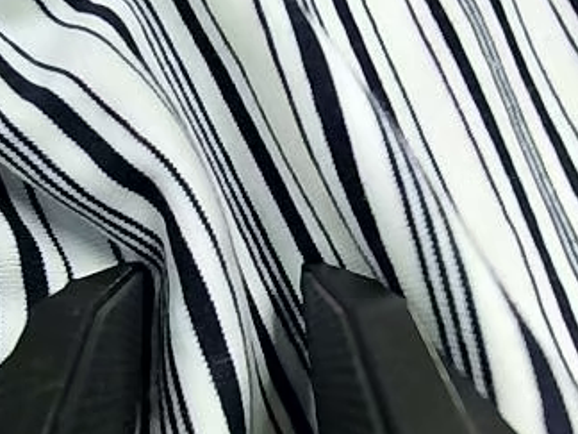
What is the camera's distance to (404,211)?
8.9cm

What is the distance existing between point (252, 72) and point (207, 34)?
0.011m

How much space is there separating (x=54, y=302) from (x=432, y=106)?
0.079 metres

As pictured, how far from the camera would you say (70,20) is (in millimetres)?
95

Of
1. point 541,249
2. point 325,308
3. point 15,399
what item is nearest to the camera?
point 15,399

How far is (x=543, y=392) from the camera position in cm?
8.1

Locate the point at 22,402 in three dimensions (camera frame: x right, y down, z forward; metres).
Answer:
(-0.030, 0.021, 0.057)

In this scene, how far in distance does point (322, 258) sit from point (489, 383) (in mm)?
32

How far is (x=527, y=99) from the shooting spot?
11.7cm

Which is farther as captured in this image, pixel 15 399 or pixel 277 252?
pixel 277 252

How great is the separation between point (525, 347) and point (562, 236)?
0.113 ft

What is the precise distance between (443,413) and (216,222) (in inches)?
1.72

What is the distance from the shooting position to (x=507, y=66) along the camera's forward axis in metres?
0.119

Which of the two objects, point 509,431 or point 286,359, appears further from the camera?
point 286,359

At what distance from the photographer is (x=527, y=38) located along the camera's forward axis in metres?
0.123

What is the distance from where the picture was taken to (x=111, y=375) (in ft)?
0.222

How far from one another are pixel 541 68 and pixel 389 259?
0.061 m

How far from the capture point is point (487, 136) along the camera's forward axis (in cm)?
11.2

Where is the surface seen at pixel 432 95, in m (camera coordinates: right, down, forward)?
(0.028, -0.024, 0.112)

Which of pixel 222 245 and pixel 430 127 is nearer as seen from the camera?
pixel 222 245

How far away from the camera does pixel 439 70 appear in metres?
0.114

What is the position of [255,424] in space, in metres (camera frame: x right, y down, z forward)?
(-0.005, 0.034, 0.088)

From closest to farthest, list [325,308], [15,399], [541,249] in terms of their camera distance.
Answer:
[15,399] < [325,308] < [541,249]
